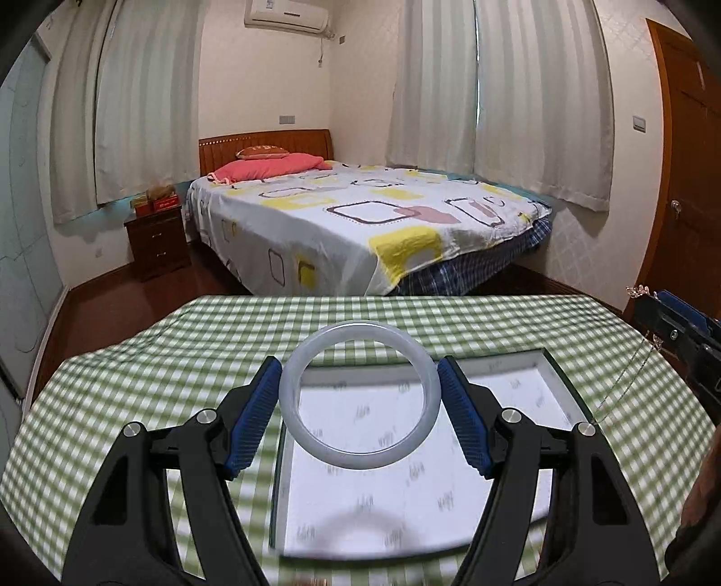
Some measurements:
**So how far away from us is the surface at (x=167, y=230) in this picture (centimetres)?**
160.8 centimetres.

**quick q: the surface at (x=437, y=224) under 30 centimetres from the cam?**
No.

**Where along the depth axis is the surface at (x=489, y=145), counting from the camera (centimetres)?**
146.8 centimetres.

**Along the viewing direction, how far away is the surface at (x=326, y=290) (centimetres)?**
67.4 centimetres.

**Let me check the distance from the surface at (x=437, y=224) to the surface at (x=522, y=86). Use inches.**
53.2 inches.

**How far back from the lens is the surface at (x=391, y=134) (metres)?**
1.958 metres.

